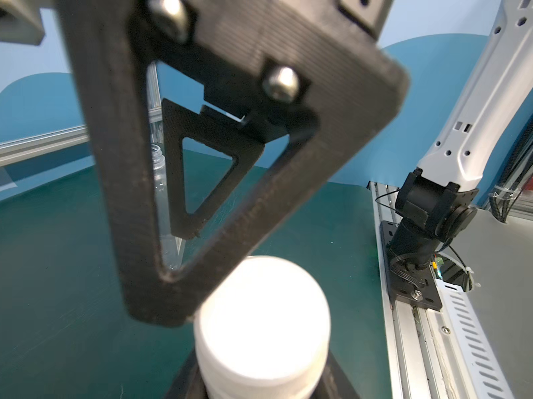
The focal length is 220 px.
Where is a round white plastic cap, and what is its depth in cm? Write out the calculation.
Position in the image: (262, 320)
Endpoints: (194, 327), (330, 327)
Apparent size = 330 - 194 = 136 px
Physical size ~ 3.7 cm
Depth = focal length * physical size / apparent size = 220 * 3.7 / 136 = 6.0 cm
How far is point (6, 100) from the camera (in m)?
0.412
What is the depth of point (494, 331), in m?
0.301
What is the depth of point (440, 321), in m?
0.303
